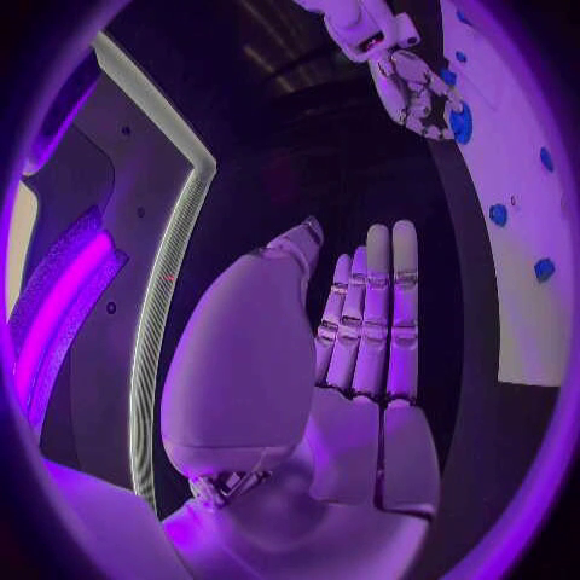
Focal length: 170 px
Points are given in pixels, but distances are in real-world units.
[INFO] the spot at column 184, row 148 to the spot at column 174, row 199 dist: 0.48 metres
[INFO] more distant: the spot at column 184, row 148 or the spot at column 149, row 295: the spot at column 184, row 148
[INFO] est. distance the spot at column 149, row 295 to the spot at column 190, row 186: 0.91 metres
[INFO] depth of the spot at column 190, row 186: 1.30 metres
